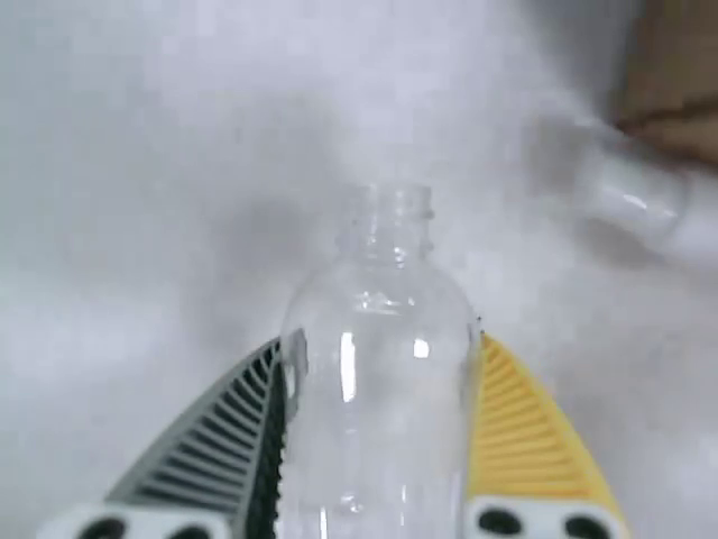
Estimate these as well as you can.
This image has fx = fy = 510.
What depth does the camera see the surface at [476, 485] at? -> I'd estimate 8.4 centimetres.
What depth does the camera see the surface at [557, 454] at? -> I'd estimate 9.0 centimetres.
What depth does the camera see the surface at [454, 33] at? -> I'd estimate 12.9 centimetres.
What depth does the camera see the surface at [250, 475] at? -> I'd estimate 8.5 centimetres.
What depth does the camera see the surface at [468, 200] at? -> I'd estimate 13.7 centimetres.
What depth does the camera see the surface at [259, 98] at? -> I'd estimate 12.9 centimetres.
